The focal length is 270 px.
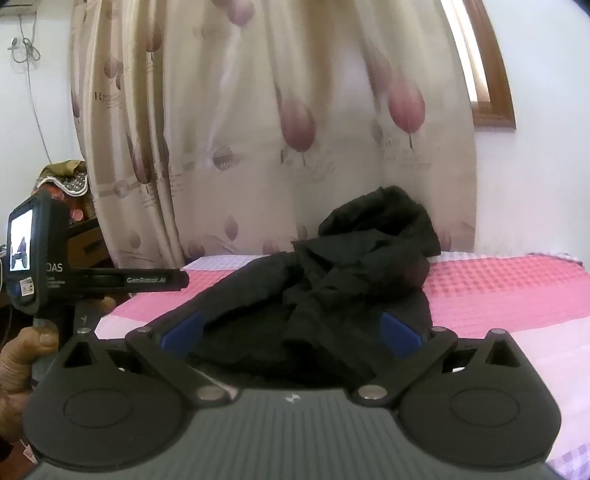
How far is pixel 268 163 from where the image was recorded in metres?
0.771

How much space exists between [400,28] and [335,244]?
0.549 m

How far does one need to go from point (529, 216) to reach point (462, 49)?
470 millimetres

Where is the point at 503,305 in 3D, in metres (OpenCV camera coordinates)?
(0.383, 0.100, 0.396)

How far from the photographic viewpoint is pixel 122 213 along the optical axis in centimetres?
103.6

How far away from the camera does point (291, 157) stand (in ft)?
2.206

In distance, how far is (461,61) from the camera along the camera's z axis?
0.476 metres

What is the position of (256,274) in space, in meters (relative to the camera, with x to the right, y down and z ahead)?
(-0.084, 0.049, 0.575)

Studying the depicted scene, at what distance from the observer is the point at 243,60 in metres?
0.657

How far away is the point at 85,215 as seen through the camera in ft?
3.190

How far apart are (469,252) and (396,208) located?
262 millimetres

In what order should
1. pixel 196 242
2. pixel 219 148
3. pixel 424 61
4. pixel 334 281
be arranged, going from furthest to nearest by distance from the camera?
pixel 196 242 > pixel 219 148 > pixel 424 61 > pixel 334 281

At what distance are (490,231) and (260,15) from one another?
878 mm

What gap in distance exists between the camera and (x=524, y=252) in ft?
1.862

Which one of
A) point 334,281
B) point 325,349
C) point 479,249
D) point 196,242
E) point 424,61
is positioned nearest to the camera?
point 325,349

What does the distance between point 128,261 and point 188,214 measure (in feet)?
1.502

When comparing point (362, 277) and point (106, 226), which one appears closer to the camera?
point (362, 277)

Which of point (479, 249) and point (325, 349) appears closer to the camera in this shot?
point (325, 349)

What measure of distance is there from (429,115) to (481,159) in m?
0.177

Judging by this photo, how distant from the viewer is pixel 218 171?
0.833m

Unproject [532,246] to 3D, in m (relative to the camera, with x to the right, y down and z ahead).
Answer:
(0.652, -0.013, 0.553)

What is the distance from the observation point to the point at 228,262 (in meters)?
0.873

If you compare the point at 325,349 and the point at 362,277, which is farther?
the point at 362,277
